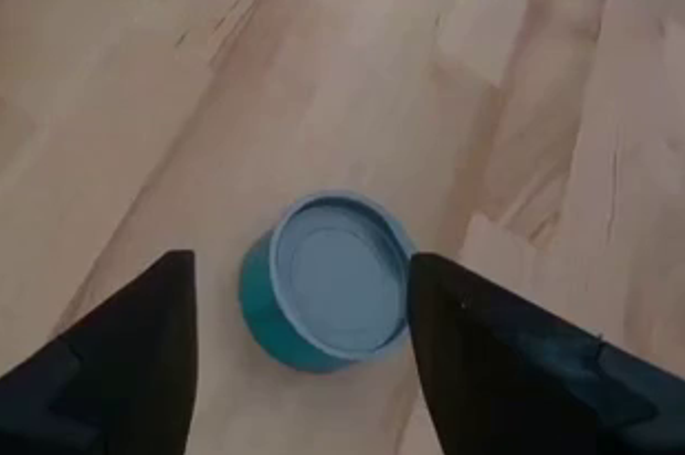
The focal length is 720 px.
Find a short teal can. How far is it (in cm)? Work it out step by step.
Position in the image: (323, 270)
Edges: (317, 372), (332, 194)
Size in pixels = sqrt((332 - 317)**2 + (372 - 194)**2) = 179 px
Actual size ~ 6.9 cm
Distance = focal length * actual size / size in pixels = 720 * 6.9 / 179 = 27.8 cm
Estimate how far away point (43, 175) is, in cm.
27.8
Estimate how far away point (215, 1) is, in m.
0.345
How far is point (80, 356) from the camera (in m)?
0.070
